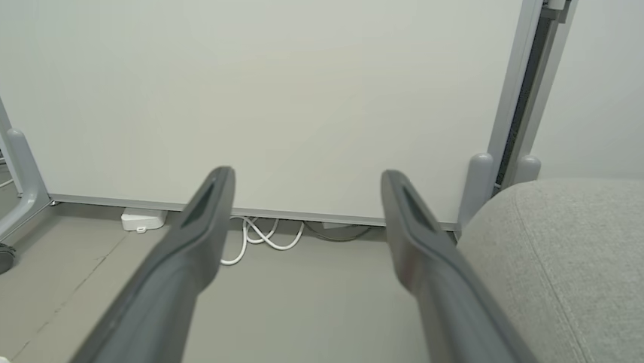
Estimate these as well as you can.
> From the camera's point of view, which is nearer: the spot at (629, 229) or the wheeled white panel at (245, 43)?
The spot at (629, 229)
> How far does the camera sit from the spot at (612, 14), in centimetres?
Roughly 53.0 centimetres
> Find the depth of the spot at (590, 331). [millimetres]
Roughly 249 millimetres
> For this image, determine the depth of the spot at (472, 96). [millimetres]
Roughly 622 millimetres
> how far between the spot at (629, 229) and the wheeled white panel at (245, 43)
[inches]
Roughly 22.1 inches
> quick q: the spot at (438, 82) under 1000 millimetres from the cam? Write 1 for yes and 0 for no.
1
